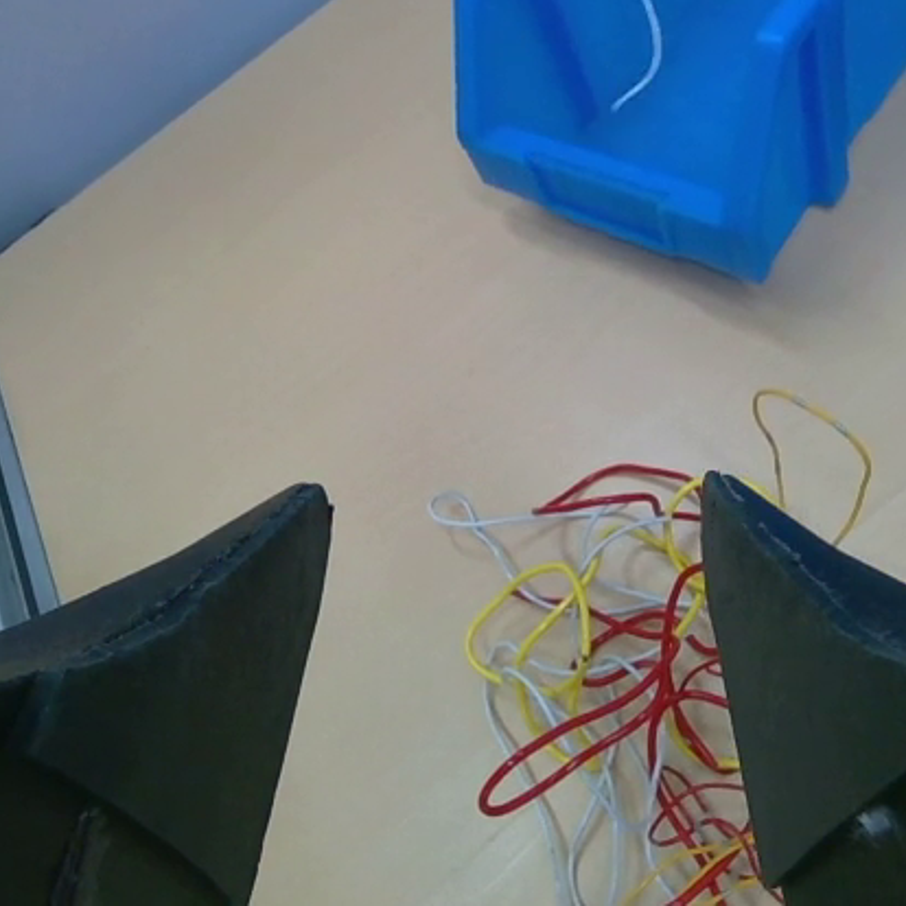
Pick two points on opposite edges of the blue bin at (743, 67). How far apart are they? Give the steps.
Actual span ≈ 19.5 cm
Endpoints: (458, 67), (904, 67)
Span in pixels = 904 - 458 = 446 px
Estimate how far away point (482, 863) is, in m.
0.286
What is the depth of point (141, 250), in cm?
51.9
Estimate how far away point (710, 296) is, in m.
0.368
